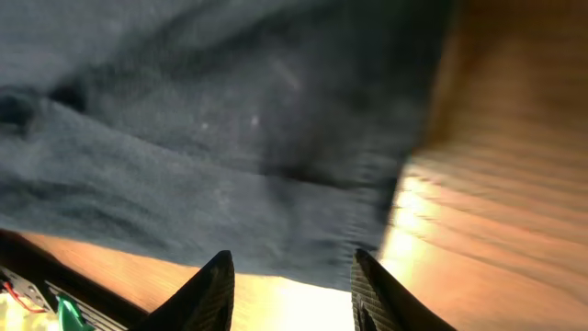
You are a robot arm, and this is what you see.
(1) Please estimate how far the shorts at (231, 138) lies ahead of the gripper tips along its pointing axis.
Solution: ~5.8 centimetres
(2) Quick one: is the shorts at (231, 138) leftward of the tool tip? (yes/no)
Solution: yes
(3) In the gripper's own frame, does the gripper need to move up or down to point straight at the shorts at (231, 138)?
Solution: up
